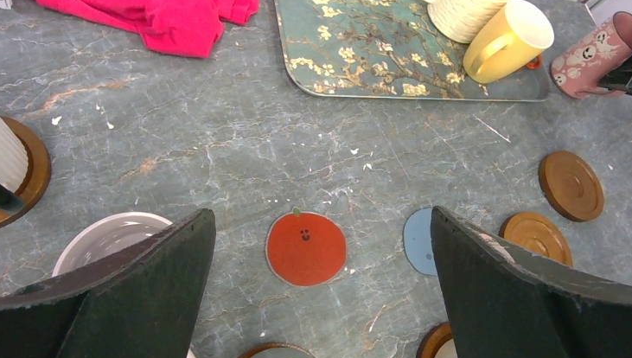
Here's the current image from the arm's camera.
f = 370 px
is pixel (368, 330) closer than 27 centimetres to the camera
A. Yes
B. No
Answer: B
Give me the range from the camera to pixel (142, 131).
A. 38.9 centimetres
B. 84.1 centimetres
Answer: A
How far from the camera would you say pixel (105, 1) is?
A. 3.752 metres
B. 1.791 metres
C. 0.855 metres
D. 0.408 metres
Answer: D
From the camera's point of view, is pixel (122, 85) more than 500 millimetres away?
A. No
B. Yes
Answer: A
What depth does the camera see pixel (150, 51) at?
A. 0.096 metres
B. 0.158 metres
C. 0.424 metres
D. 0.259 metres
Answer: C
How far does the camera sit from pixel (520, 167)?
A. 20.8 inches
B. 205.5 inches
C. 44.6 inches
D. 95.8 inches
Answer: A
